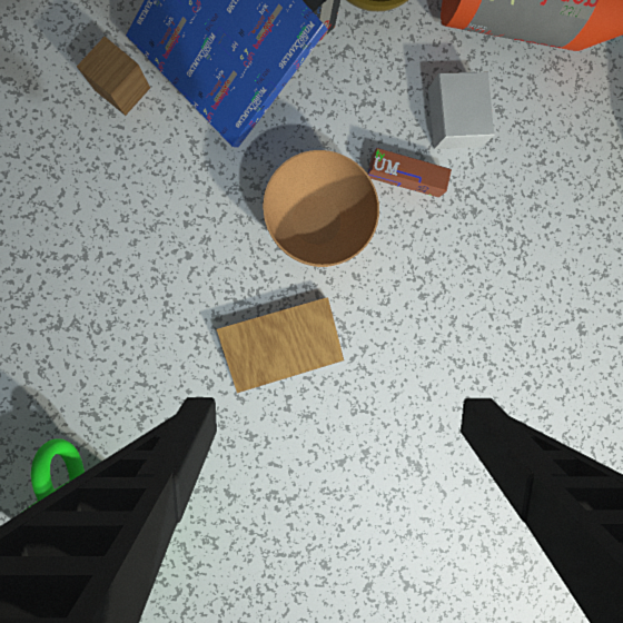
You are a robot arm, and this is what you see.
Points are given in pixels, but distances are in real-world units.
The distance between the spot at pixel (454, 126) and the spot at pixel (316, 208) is 0.126 m.
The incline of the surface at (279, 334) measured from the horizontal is 12 degrees.
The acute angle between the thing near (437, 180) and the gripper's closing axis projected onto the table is 13 degrees.
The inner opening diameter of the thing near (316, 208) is 0.082 m.
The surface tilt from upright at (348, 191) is 41 degrees.
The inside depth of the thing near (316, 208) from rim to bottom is 0.035 m.
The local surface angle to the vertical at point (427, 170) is 90 degrees.
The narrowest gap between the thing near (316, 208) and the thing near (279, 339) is 0.027 m.
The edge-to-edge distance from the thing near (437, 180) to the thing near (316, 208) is 0.017 m.
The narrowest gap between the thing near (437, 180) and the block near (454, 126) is 0.020 m.
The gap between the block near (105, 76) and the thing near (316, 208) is 0.125 m.
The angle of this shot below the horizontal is 84 degrees.
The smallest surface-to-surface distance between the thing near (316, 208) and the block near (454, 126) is 0.076 m.
